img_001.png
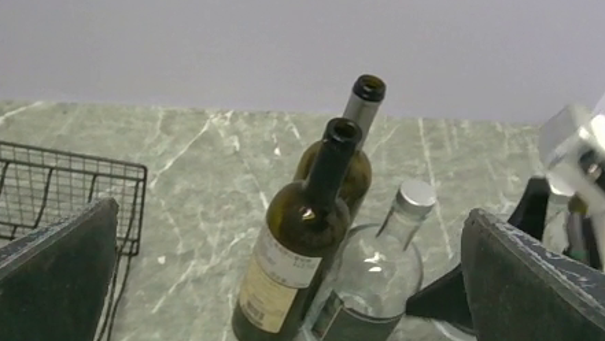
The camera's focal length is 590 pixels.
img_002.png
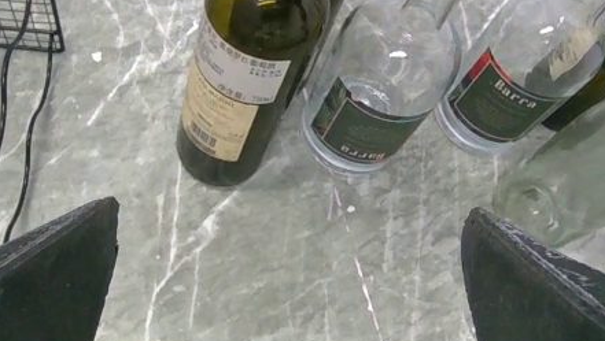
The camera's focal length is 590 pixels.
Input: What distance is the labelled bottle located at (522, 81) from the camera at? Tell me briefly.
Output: About 46.7 centimeters from the camera.
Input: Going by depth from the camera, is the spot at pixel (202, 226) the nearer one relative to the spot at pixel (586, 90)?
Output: yes
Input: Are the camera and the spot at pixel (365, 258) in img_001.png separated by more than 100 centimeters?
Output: no
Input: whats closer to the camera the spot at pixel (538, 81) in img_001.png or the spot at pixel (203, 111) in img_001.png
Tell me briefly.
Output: The spot at pixel (203, 111) in img_001.png is closest.
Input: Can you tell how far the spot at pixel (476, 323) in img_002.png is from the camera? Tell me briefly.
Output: Approximately 13.6 centimeters.
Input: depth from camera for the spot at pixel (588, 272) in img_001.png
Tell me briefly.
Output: Depth: 10.6 centimeters.
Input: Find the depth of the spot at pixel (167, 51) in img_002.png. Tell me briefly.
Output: The spot at pixel (167, 51) in img_002.png sits about 53.7 centimeters away.
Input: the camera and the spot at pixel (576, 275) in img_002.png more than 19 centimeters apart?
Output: no
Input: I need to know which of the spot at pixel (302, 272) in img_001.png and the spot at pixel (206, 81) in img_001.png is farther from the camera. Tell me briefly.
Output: My answer is the spot at pixel (206, 81) in img_001.png.
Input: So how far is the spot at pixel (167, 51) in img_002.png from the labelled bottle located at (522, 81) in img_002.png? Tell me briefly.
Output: The distance is about 30.8 centimeters.
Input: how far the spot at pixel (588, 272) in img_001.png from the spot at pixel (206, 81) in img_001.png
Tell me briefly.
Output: Around 78.9 centimeters.
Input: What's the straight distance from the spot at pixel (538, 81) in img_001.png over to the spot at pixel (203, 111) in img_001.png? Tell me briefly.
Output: Somewhere around 57.7 centimeters.
